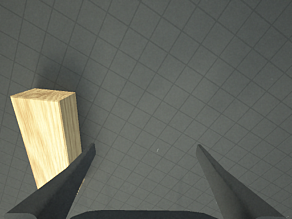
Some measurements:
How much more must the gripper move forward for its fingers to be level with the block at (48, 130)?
Around 8 mm forward.
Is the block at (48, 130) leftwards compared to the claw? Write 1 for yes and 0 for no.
1
